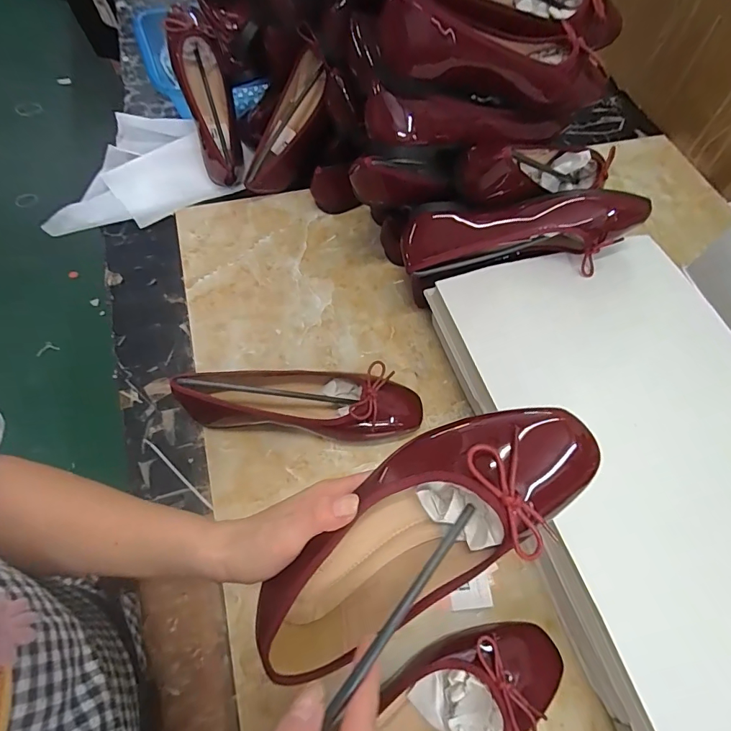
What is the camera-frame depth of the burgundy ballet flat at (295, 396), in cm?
45.1
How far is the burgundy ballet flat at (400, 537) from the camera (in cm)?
27.5
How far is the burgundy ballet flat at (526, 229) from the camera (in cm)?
47.3
